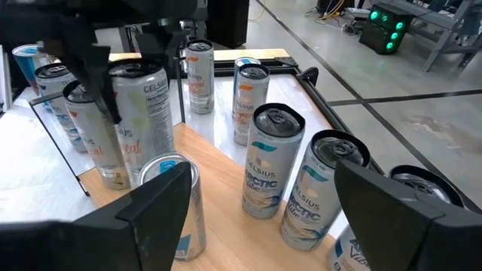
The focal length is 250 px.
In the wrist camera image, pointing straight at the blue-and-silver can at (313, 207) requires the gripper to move down.
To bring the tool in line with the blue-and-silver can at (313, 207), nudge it right.
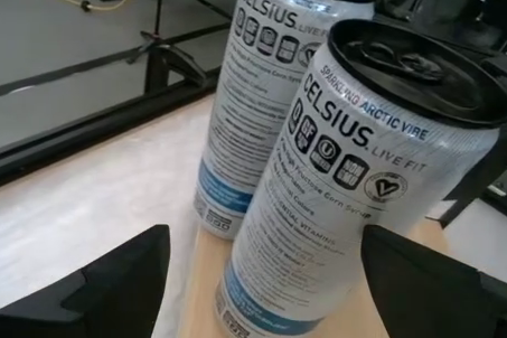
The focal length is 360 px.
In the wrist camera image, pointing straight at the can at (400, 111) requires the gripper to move up.
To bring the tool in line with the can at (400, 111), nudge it right.
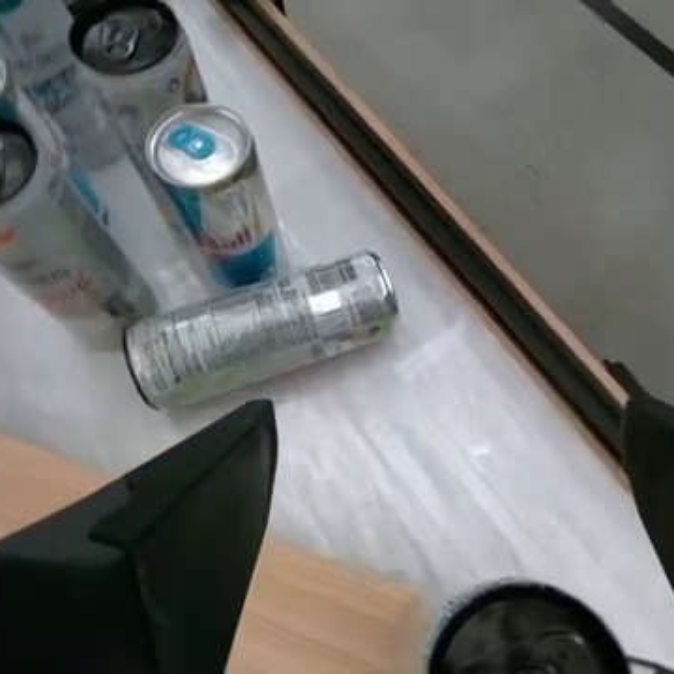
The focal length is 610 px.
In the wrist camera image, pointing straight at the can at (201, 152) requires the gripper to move up.
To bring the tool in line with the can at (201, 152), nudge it left.
